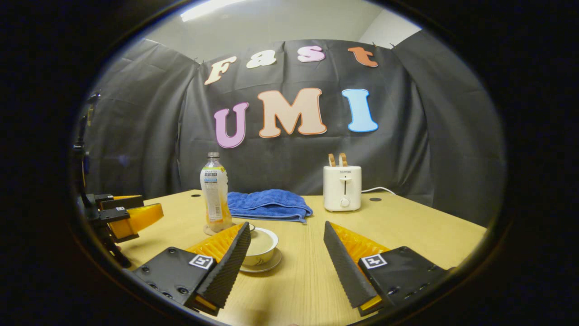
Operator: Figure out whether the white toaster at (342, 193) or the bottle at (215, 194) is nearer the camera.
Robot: The bottle.
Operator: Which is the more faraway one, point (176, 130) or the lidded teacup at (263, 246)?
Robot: Point (176, 130).
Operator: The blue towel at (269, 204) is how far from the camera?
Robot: Roughly 44.5 centimeters.
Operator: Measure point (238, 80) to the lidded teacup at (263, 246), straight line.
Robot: Roughly 114.2 centimeters.
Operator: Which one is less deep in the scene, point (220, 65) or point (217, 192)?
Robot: Point (217, 192).
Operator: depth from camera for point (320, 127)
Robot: Roughly 73.8 centimeters.
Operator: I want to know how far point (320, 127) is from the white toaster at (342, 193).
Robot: Roughly 45.2 centimeters.
